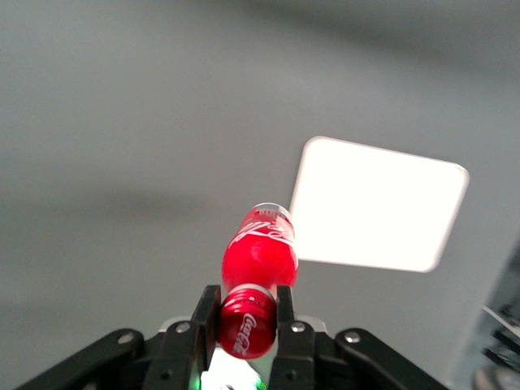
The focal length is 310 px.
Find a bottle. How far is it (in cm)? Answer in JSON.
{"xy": [261, 260], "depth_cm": 18.6}
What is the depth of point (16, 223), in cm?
54.3
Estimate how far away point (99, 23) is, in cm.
47.8
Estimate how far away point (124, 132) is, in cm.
52.6
